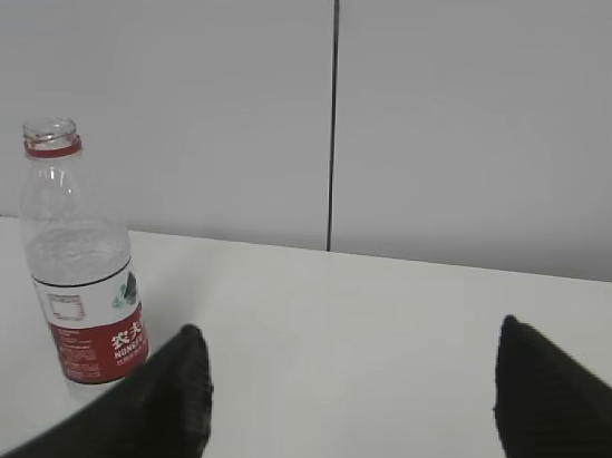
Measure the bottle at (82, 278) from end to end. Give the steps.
Actual size ≈ 19.0 cm
Endpoints: (53, 118), (102, 382)
Size in the image = √((102 - 53)² + (382 - 118)²) = 269 px
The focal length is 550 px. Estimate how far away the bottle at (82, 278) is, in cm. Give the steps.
Distance = focal length × actual size / size in the image = 550 × 19.0 / 269 = 38.8 cm
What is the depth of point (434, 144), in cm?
57.0
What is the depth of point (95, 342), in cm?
38.9
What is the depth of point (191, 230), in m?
0.656
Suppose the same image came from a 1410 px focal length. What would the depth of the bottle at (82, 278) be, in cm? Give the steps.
Distance = focal length × actual size / size in the image = 1410 × 19.0 / 269 = 99.6 cm
